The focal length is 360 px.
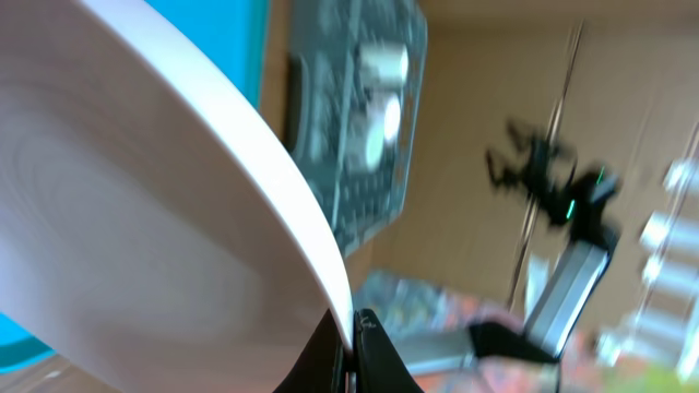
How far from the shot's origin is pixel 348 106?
559 mm

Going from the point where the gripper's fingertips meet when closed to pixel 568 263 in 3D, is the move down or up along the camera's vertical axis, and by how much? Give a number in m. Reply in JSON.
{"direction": "down", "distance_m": 0.077}

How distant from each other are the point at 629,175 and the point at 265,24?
912 mm

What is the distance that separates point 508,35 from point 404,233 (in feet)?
1.981

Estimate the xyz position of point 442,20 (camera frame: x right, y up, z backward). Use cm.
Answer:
(24.3, 46.6, -92.5)

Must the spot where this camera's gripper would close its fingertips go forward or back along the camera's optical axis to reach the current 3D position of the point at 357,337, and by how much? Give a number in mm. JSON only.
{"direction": "back", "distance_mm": 21}

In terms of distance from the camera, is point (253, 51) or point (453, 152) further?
point (453, 152)

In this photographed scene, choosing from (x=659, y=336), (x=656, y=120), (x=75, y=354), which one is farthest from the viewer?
(x=659, y=336)

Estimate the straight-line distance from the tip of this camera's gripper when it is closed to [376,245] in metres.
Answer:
0.900

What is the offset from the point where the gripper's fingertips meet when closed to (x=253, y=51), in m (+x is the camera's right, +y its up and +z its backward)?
(-0.122, 0.220, -0.354)

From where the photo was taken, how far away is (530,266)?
973 millimetres

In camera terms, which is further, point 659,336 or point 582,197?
point 659,336

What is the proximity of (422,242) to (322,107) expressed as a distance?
0.643 metres

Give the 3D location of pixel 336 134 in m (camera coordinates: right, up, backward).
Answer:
(-0.021, 0.098, -0.552)

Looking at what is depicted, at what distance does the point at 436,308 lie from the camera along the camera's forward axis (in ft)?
3.001

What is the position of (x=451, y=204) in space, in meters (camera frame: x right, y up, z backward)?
(0.292, -0.019, -1.024)

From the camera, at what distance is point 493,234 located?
3.271 feet

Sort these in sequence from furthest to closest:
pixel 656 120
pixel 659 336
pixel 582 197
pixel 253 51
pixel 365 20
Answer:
pixel 659 336 > pixel 656 120 > pixel 582 197 > pixel 365 20 > pixel 253 51

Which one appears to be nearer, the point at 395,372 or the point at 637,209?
the point at 395,372

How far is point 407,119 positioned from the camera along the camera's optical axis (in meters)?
0.948

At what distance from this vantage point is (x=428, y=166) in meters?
1.029

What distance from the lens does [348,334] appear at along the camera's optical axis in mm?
75

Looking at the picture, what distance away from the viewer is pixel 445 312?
35.92 inches

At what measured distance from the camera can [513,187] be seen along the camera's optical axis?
68.4cm

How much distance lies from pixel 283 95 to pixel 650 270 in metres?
0.979

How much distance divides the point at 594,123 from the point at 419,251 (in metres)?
0.565

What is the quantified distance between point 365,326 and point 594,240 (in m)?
0.652
